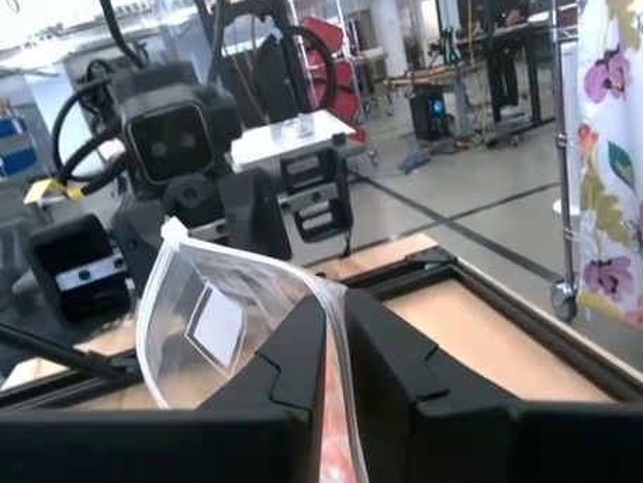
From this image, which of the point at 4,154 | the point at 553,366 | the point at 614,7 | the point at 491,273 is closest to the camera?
the point at 553,366

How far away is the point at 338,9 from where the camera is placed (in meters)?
4.544

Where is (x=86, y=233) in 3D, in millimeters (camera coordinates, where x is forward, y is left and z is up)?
(247, 132, 5)

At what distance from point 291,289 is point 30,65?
497.3 centimetres

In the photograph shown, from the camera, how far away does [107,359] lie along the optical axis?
2.028 ft

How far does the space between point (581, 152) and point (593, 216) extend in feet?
0.655

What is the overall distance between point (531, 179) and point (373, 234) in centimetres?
118.7

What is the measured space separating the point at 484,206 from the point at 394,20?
8.270 feet

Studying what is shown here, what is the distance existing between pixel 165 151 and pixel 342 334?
0.651ft

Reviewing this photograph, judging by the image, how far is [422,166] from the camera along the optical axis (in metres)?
4.191

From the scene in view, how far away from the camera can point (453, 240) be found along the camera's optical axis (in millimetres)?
2725

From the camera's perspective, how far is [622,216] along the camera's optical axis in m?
1.361

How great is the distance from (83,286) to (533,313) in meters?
0.478

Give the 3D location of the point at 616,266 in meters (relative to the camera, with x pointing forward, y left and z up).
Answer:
(1.432, -0.886, -0.076)

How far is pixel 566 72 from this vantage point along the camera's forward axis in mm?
1476

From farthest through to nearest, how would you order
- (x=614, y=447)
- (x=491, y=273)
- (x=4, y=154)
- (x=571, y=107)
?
1. (x=4, y=154)
2. (x=491, y=273)
3. (x=571, y=107)
4. (x=614, y=447)

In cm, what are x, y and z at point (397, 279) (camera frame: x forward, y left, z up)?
(69.6, -11.2, -5.7)

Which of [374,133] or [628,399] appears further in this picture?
[374,133]

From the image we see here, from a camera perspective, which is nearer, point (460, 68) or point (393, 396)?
point (393, 396)

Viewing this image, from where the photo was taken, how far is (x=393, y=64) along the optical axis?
473.8 centimetres

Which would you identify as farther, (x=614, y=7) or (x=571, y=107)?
(x=571, y=107)

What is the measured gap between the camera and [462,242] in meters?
2.659

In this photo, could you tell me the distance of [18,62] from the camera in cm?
395.8
